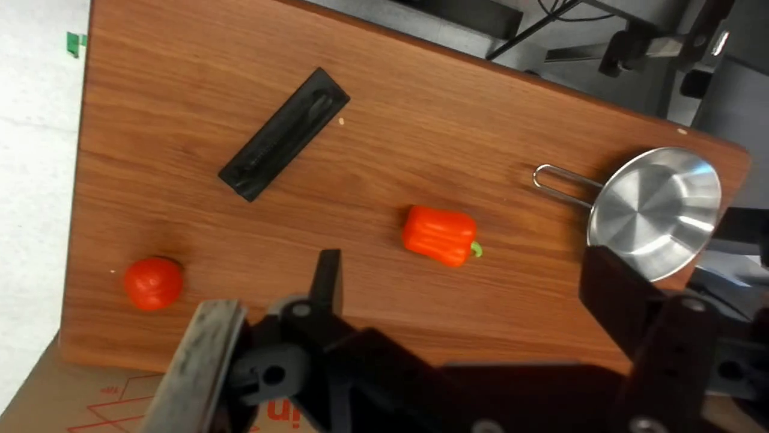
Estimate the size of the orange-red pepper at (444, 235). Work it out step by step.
Real size ≈ 7.0 cm
Edges: (406, 223), (480, 247)
Size in the image = sqrt((480 - 406)^2 + (247 - 223)^2) = 78 px
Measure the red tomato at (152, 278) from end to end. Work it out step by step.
Real size ≈ 4.1 cm
Edges: (147, 258), (160, 308)
Size in the image = sqrt((160 - 147)^2 + (308 - 258)^2) = 52 px
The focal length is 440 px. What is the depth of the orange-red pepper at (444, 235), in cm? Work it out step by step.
Depth = focal length * real size / size in the image = 440 * 7.0 / 78 = 39.5 cm
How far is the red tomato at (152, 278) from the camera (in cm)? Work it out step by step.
Depth = focal length * real size / size in the image = 440 * 4.1 / 52 = 34.7 cm
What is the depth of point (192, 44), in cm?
32.3
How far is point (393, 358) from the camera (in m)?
0.089
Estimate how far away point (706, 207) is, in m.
0.424
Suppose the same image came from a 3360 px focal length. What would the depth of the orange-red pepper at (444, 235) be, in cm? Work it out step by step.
Depth = focal length * real size / size in the image = 3360 * 7.0 / 78 = 301.5 cm
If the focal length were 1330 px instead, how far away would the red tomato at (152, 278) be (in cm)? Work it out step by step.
Depth = focal length * real size / size in the image = 1330 * 4.1 / 52 = 104.9 cm
